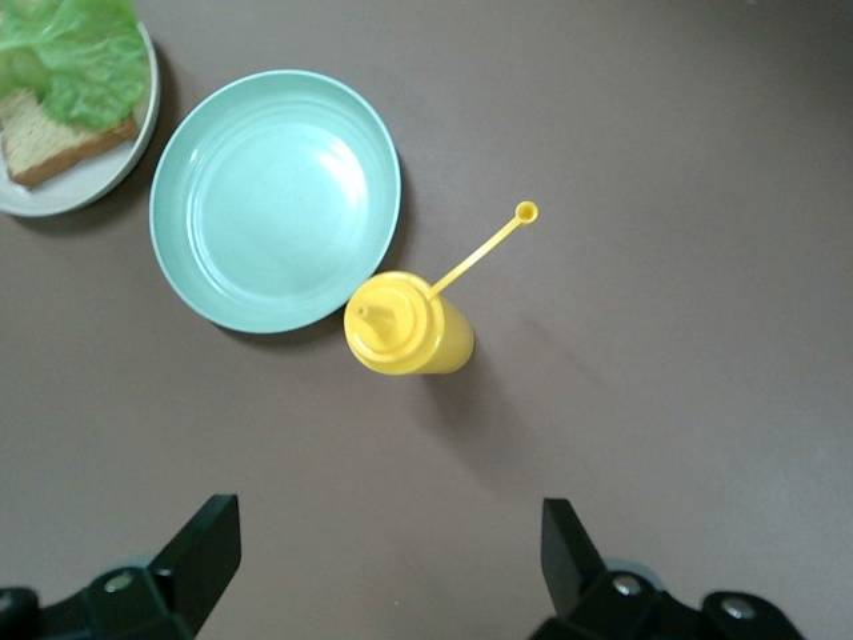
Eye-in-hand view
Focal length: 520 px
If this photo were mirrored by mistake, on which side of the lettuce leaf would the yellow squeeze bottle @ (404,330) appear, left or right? left
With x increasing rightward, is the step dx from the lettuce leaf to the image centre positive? yes
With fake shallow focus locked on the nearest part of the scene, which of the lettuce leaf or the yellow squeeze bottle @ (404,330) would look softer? the lettuce leaf
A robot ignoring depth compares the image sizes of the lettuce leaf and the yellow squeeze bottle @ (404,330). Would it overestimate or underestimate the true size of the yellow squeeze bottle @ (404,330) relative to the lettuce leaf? overestimate
